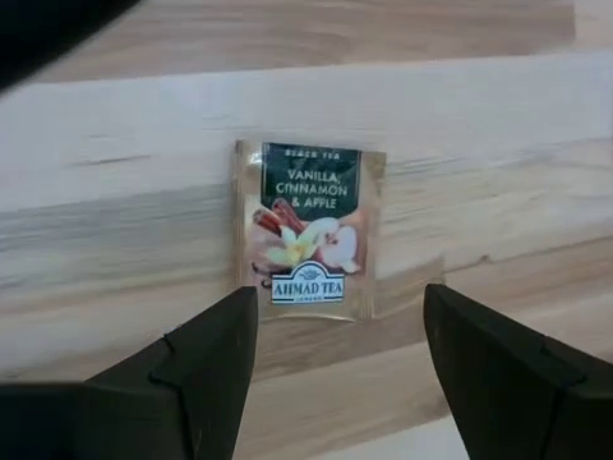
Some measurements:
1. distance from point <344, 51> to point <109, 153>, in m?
It comes to 0.104 meters.
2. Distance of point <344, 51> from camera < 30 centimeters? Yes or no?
yes
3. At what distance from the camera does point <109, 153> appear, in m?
About 0.156 meters.
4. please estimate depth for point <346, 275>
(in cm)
Roughly 18.3 centimeters from the viewpoint.
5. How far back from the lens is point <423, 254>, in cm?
Looks like 19.7 centimeters.
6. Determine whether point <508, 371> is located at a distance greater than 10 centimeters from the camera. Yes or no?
no
